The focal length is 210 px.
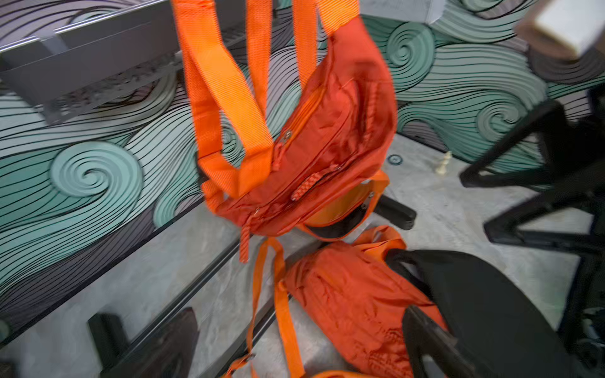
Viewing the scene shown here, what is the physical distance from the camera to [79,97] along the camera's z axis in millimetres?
268

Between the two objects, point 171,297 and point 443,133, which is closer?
point 171,297

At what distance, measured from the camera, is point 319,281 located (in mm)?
357

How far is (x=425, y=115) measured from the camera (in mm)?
652

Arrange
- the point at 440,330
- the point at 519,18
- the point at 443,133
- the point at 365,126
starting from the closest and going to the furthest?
the point at 440,330 → the point at 365,126 → the point at 519,18 → the point at 443,133

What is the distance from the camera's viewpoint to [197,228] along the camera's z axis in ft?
1.826

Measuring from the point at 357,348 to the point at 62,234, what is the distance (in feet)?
2.061

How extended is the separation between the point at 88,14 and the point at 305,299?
56.6cm

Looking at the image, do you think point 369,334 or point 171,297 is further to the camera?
point 171,297

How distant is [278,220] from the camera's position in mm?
332

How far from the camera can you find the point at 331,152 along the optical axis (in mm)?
259

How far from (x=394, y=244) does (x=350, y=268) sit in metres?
0.111

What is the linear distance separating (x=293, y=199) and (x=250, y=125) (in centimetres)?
12.9

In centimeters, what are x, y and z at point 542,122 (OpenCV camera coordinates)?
(19.4, -5.3, 16.8)

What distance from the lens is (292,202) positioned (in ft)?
1.060

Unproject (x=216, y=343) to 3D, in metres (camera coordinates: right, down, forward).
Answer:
(-0.153, 0.262, 0.394)

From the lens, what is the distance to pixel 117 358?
375mm

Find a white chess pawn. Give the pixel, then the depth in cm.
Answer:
(442, 164), 53.9 cm
